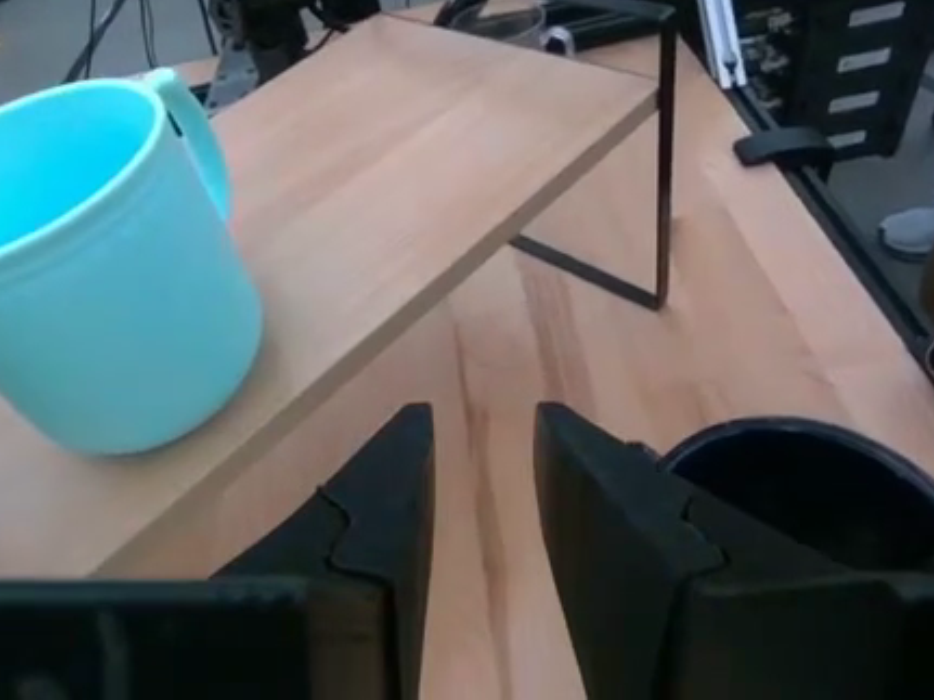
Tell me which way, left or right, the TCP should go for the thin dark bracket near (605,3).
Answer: Easy: right.
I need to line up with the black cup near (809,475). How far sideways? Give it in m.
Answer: From here, 0.133 m right.
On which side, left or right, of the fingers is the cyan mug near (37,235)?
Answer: Left, that's it.
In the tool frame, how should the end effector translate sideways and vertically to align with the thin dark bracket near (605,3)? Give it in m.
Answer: Go 0.069 m right and 0.080 m up.
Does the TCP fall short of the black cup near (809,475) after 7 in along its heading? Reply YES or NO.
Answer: NO
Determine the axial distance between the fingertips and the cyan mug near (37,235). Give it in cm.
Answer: Something like 5.7 cm.
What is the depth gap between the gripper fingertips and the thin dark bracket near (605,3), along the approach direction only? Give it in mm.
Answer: Approximately 238 mm.
